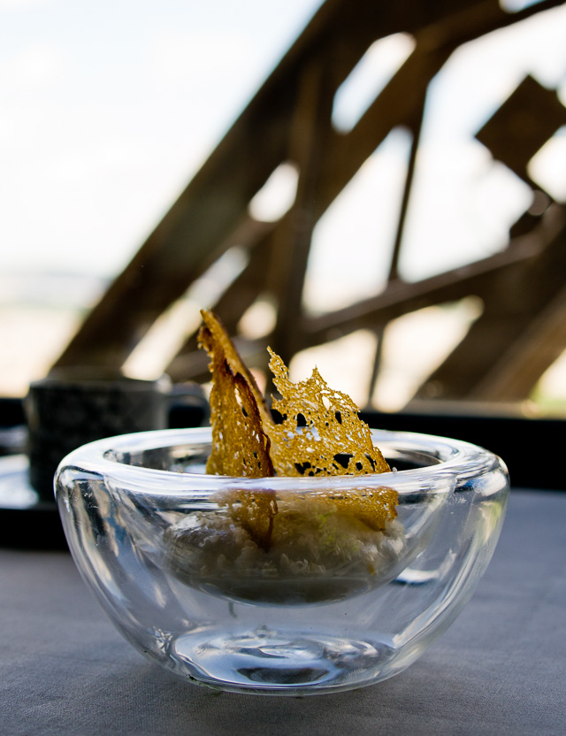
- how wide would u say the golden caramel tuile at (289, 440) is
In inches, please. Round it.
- The width across the golden caramel tuile at (289, 440) works out to 2in.
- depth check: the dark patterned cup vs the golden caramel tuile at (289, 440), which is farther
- Comparing the golden caramel tuile at (289, 440) and the dark patterned cup, the more distant object is the dark patterned cup.
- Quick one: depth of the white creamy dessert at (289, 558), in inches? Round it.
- The image puts the white creamy dessert at (289, 558) at a depth of 12in.
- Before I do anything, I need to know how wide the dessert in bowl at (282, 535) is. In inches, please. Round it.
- The estimated width of the dessert in bowl at (282, 535) is 5in.
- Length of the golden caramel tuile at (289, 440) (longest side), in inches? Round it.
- Measured end to end, the golden caramel tuile at (289, 440) is approximately 3in.
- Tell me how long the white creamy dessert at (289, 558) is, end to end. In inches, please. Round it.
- The estimated length of the white creamy dessert at (289, 558) is 3in.
